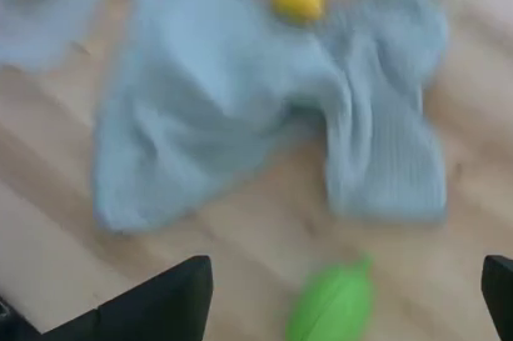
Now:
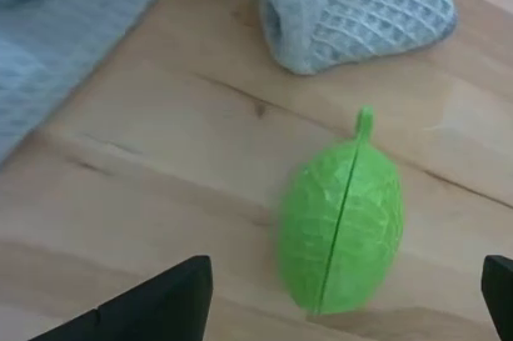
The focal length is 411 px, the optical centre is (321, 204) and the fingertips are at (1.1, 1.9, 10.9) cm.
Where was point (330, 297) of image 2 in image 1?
out of view
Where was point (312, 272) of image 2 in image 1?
[298, 332]
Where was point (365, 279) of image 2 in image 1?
out of view
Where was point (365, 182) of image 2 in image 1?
[345, 293]
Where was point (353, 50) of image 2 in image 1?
[372, 213]
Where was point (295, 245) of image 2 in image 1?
[299, 315]
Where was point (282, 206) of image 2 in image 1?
[304, 289]
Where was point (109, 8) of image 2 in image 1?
[248, 158]
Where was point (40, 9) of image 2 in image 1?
[218, 152]
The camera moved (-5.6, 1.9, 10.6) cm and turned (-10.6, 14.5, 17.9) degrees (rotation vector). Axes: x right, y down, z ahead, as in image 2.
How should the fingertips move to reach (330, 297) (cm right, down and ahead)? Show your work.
Same point in image 1: out of view, so can't triangulate
Estimated depth ≈ 14.8 cm
Right of the camera = (x - centre x) × depth / focal length = (330 - 321) × 14.8 / 411 = 0.3 cm
Down from the camera = (y - centre y) × depth / focal length = (297 - 204) × 14.8 / 411 = 3.3 cm
Offset = (right, down, depth) - fingertips = (0.3, 3.3, 14.8) - (1.1, 1.9, 10.9) = (-0.8, 1.4, 3.9) cm
Between the fingers? no
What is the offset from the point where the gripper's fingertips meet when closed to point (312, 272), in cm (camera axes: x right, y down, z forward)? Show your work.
Same point in image 1: (298, 332)
Lens distortion: small
Without the rotation = (298, 332) rotated by (10.6, -14.5, -17.9) degrees = (224, 273)
Disparity in x = 224 - 312 = -88 px
Pixels from centre = 224 - 321 = -97 px
Depth = (focal length × move right - pixels from centre × move ahead) / disparity = (411 × (-5.6) - (-97) × 10.6) / (-88) = (-2301.6 - (-1028.2)) / (-88) = -1273.4 / (-88) = 14.5 cm
Right of the camera = (x - centre x) × depth / focal length = (312 - 321) × 14.5 / 411 = -0.3 cm
Down from the camera = (y - centre y) × depth / focal length = (272 - 204) × 14.5 / 411 = 2.4 cm
Offset = (right, down, depth) - fingertips = (-0.3, 2.4, 14.5) - (1.1, 1.9, 10.9) = (-1.4, 0.5, 3.6) cm
Between the fingers? no
